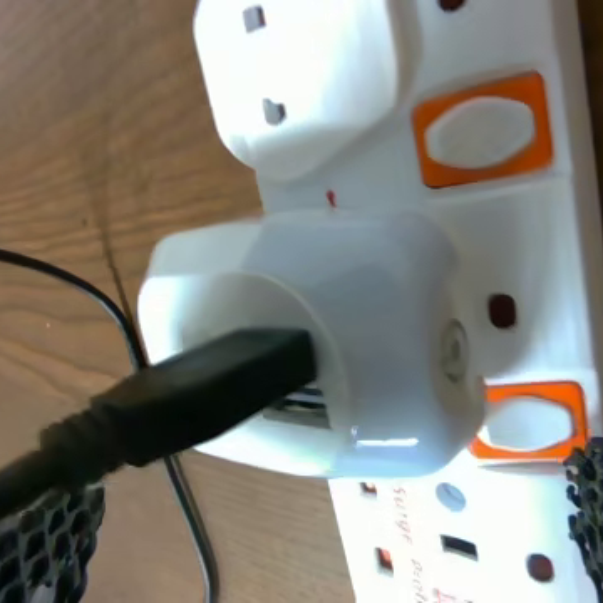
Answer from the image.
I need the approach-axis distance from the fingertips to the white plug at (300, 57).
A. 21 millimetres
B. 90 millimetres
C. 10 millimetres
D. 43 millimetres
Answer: D
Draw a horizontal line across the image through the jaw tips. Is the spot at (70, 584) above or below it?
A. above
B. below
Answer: B
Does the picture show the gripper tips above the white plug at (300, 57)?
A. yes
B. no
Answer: B
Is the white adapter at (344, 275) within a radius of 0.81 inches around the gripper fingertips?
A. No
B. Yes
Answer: A
